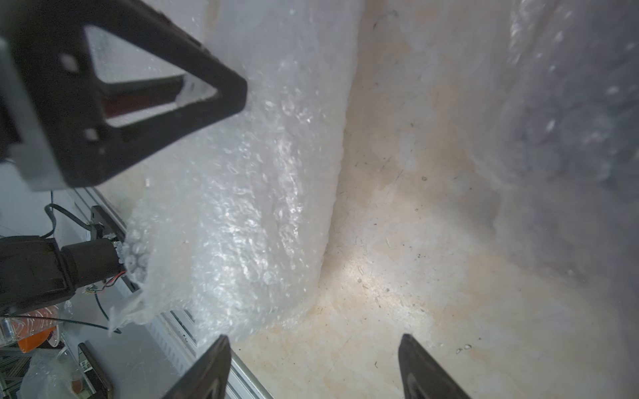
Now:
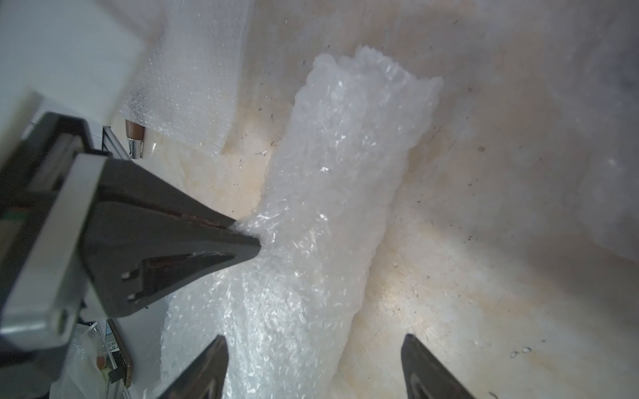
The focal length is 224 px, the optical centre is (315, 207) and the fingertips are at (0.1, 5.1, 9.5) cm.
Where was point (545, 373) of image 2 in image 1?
[482, 364]
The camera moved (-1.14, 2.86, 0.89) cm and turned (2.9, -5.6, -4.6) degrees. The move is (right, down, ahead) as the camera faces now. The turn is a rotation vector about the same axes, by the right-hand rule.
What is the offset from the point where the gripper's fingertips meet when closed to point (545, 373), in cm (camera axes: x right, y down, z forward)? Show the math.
Same point in image 1: (482, 364)
Lens distortion: small
Without the rotation = (482, 364) rotated by (-2.9, 5.6, 4.6) degrees = (511, 412)
Parallax in y = 412 − 373 = 39 px
Pixels from centre = 412 − 207 = 205 px
Depth = (focal length × move down − pixels from centre × move ahead) / parallax = (224 × 2.86 − 205 × 0.89) / 39 = (640.64 − 182.45) / 39 = 458.19 / 39 = 11.7 cm
Right of the camera ≈ 12.0 cm
Down from the camera ≈ 8.1 cm
From the fingertips = (right, down, depth) − fingertips = (12.0, 8.1, 11.7) − (0.1, 5.1, 9.5) = (11.9, 3.0, 2.2) cm
Between the fingers? no
